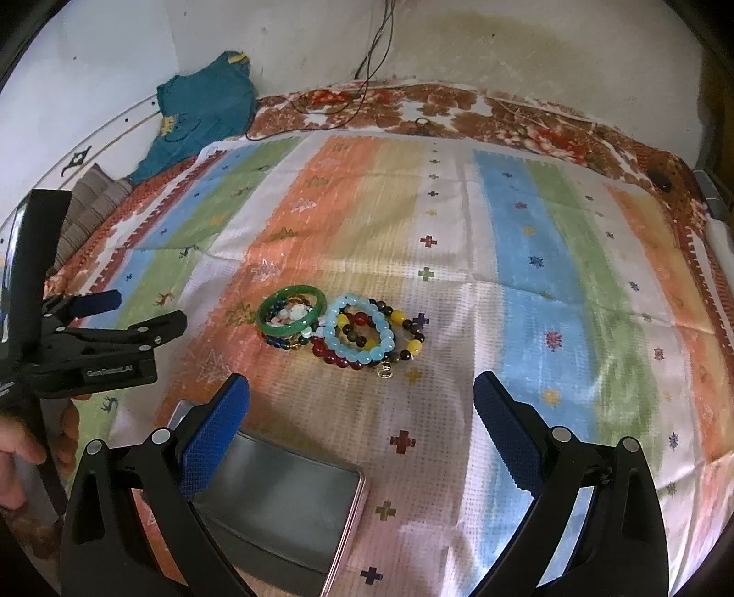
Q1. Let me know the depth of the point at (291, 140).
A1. 57.1 cm.

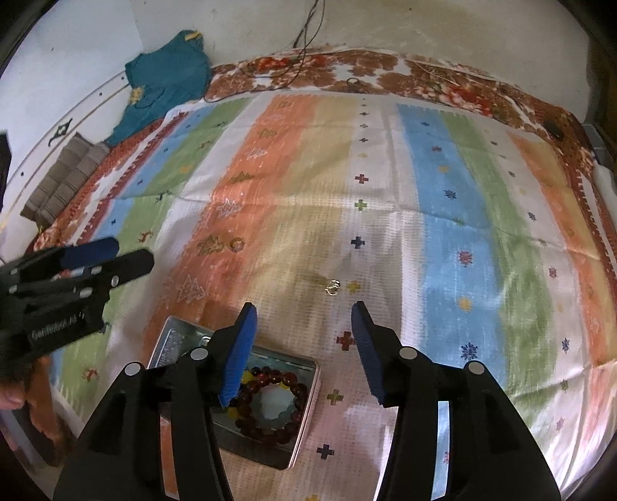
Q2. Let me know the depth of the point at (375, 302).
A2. 23.5 cm.

